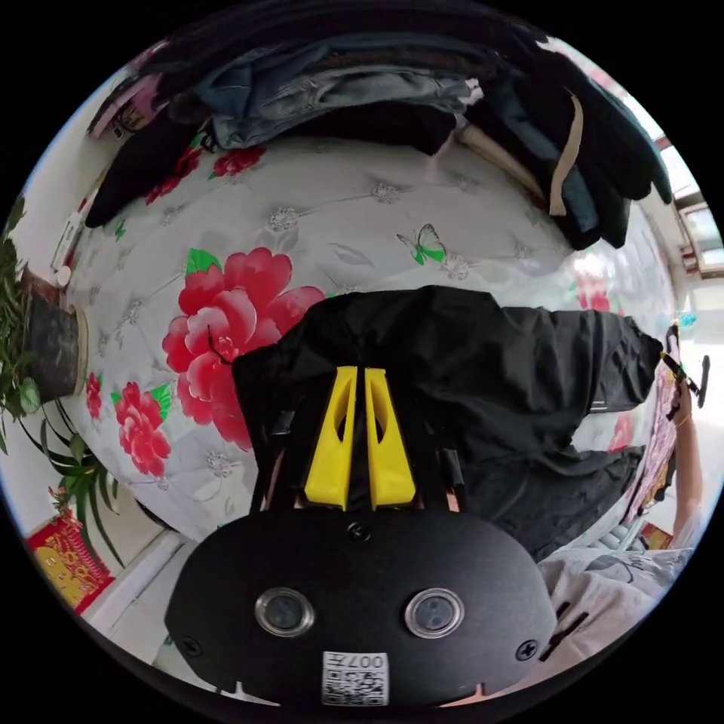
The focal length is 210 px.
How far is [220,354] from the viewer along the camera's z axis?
0.235 meters

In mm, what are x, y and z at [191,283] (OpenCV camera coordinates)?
(-242, -119, 227)

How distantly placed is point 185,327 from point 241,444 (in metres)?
0.179

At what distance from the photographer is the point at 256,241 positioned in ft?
0.758

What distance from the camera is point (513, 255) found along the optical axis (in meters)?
0.259

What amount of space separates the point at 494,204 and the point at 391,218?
19.9 cm

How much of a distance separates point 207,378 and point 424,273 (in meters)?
0.313

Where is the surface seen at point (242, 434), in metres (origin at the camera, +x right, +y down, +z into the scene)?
(-0.156, 0.087, 0.240)

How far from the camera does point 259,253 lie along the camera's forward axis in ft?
0.761

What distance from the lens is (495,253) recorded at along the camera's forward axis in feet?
0.840

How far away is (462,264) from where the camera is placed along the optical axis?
0.253 meters

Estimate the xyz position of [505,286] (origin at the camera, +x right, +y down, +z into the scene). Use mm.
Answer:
(211, -120, 260)

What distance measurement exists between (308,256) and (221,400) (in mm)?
214

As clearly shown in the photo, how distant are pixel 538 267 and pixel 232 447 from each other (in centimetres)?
55.1

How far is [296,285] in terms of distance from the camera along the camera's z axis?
237 millimetres

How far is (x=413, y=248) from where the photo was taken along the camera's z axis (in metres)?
0.246

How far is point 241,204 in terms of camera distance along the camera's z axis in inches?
8.90
